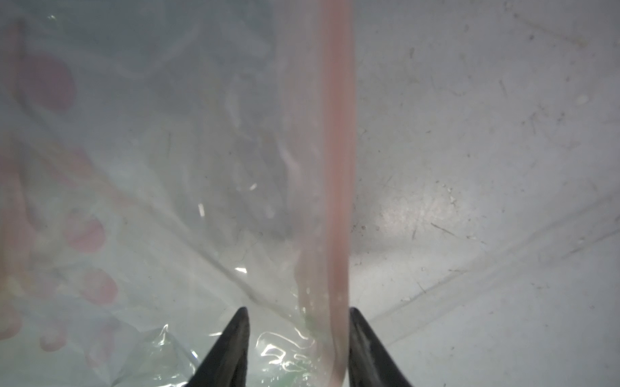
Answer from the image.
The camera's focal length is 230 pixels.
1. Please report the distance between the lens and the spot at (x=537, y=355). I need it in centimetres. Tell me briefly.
The depth is 13.1 cm.
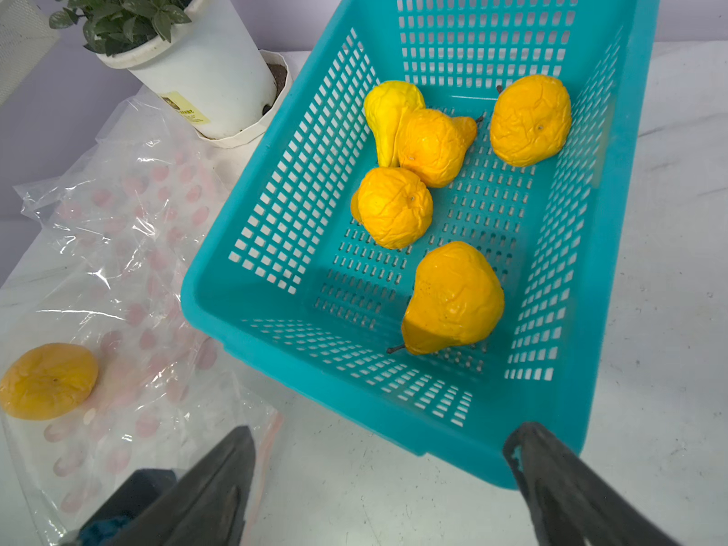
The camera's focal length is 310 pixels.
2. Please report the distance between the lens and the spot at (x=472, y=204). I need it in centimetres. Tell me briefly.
The depth is 30.0 cm.
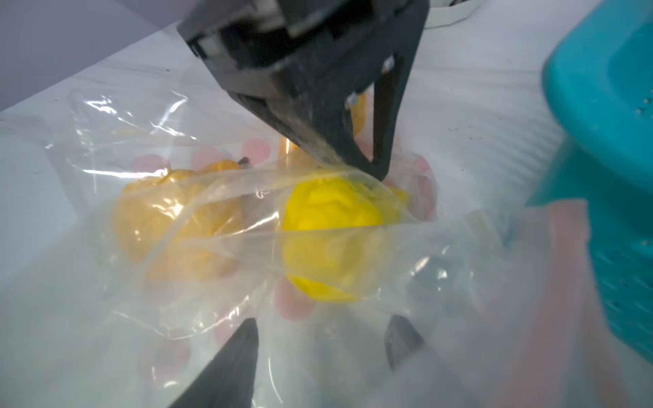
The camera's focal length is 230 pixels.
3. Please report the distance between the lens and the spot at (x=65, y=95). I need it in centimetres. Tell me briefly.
The depth is 29.2 cm.
